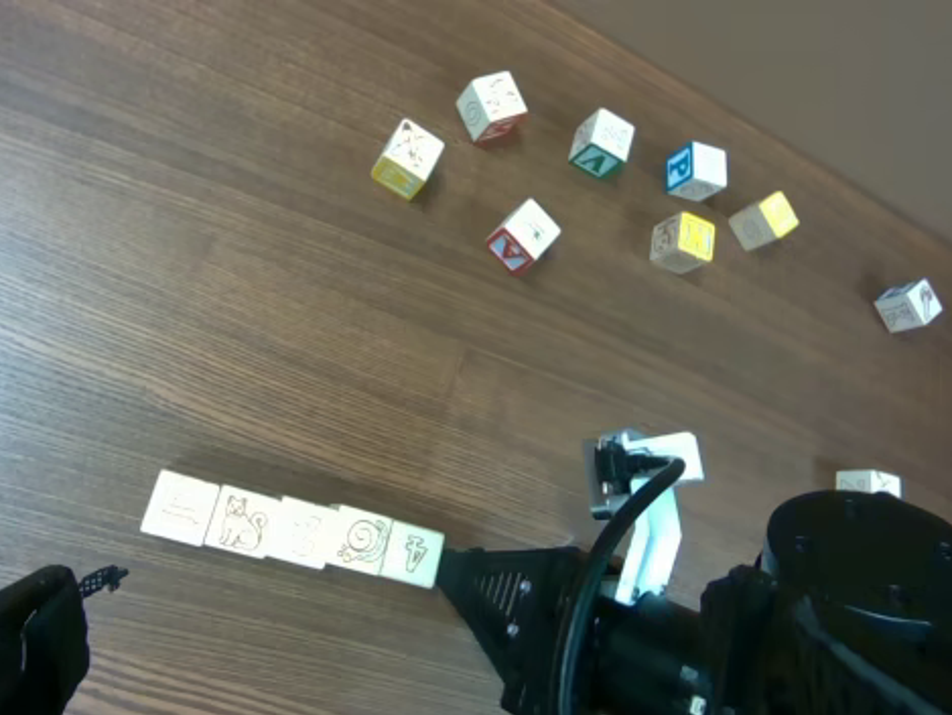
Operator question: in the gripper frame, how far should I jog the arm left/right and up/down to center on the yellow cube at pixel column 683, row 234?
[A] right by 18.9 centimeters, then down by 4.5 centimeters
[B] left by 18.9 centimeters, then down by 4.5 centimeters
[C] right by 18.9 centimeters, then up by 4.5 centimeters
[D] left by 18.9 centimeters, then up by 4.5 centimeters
A
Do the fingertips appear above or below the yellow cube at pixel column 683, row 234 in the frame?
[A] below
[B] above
A
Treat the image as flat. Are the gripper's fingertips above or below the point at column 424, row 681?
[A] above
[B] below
A
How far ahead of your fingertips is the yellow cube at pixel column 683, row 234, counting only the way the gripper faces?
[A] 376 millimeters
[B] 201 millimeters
A
